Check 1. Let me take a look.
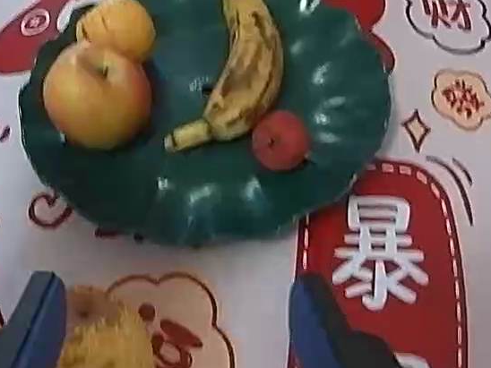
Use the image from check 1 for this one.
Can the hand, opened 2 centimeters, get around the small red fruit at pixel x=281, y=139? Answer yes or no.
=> No
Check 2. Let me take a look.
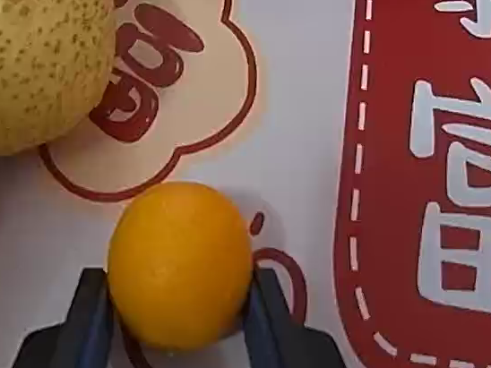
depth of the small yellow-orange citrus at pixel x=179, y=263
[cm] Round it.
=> 11
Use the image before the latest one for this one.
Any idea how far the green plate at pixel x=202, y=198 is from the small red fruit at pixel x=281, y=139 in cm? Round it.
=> 6
